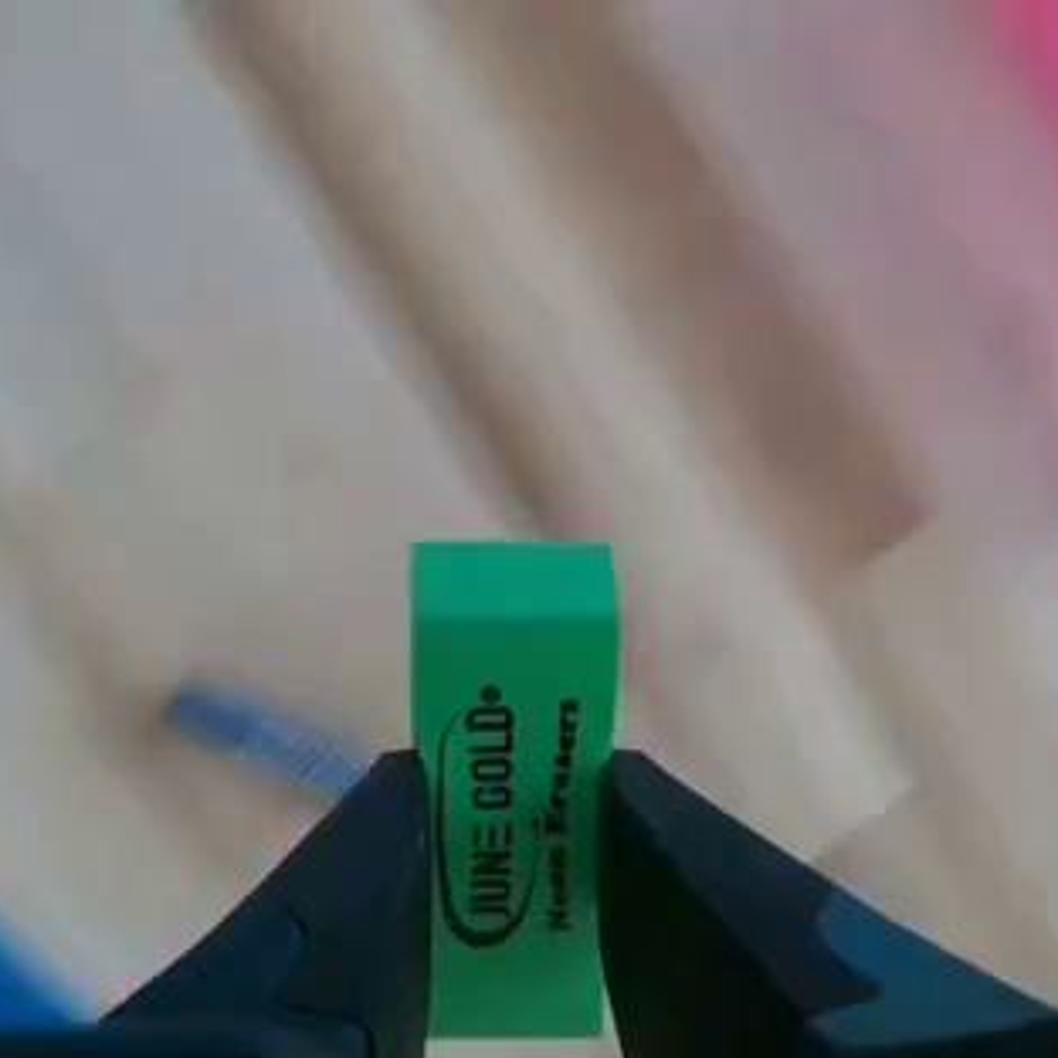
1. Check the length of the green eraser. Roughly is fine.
46 mm
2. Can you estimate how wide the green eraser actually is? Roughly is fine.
15 mm
